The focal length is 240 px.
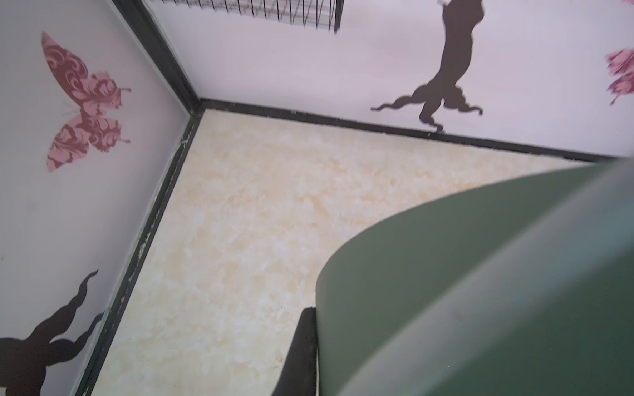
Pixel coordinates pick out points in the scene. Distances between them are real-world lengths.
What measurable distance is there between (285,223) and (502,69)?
0.508m

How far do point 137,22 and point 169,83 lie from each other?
0.422 feet

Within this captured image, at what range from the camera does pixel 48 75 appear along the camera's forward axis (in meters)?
0.326

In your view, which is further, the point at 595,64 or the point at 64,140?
the point at 595,64

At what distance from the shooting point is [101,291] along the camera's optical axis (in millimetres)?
471

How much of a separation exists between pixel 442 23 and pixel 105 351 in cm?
77.3

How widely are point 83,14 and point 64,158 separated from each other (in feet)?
0.676

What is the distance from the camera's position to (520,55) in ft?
1.370

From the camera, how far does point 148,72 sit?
1.594ft

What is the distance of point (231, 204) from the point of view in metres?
0.511

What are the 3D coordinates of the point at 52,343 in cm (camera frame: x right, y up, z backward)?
(-42.3, -21.7, -40.1)

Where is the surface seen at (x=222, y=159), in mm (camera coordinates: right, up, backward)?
(-215, 83, -546)

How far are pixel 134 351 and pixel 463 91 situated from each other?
774 mm

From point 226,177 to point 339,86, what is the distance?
12.43 inches

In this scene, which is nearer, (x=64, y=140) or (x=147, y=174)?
(x=64, y=140)

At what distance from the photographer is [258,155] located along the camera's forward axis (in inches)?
21.69

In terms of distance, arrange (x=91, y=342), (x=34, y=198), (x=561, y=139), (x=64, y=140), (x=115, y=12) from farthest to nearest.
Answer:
(x=561, y=139) > (x=91, y=342) > (x=115, y=12) > (x=64, y=140) > (x=34, y=198)

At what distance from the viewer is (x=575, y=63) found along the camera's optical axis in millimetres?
416

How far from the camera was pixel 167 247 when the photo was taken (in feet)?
1.572

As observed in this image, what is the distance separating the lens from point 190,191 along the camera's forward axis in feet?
1.704

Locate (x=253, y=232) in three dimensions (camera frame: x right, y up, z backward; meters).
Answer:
(-0.128, -0.063, -0.492)

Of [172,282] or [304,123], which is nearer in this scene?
[172,282]

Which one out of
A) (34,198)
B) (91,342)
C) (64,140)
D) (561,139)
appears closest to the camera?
(34,198)
